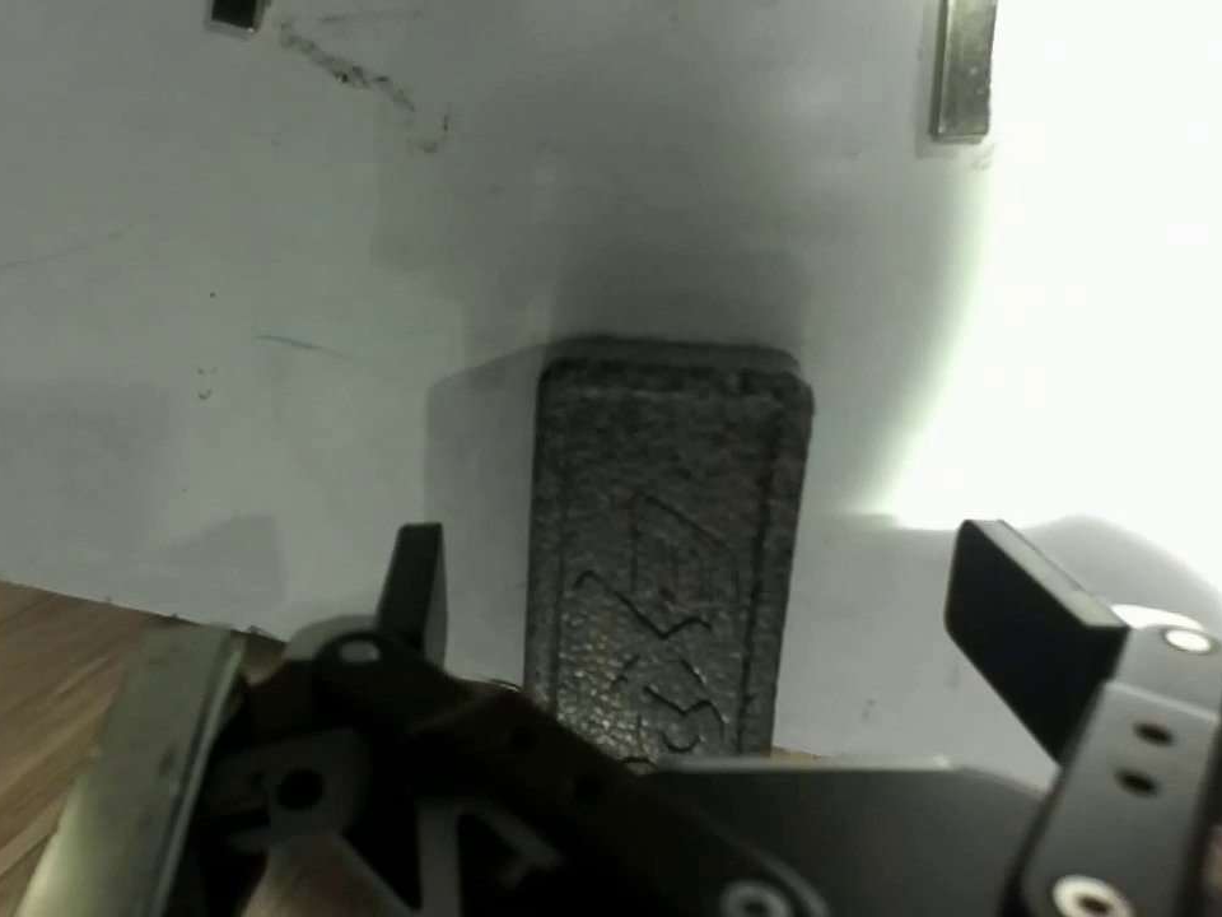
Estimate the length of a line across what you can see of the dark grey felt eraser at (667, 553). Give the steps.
Actual span ≈ 4.9 cm
Edges: (529, 545), (792, 561)
Span in the image = sqrt((792 - 529)^2 + (561 - 545)^2) = 263 px
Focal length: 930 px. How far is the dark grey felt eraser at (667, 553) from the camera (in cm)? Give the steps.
Distance = focal length * actual span / span in the image = 930 * 4.9 / 263 = 17.3 cm
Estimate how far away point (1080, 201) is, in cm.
17.7
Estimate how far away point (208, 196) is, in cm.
20.4
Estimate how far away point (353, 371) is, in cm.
20.5
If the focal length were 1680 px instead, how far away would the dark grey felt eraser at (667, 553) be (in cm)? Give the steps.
Distance = focal length * actual span / span in the image = 1680 * 4.9 / 263 = 31.3 cm
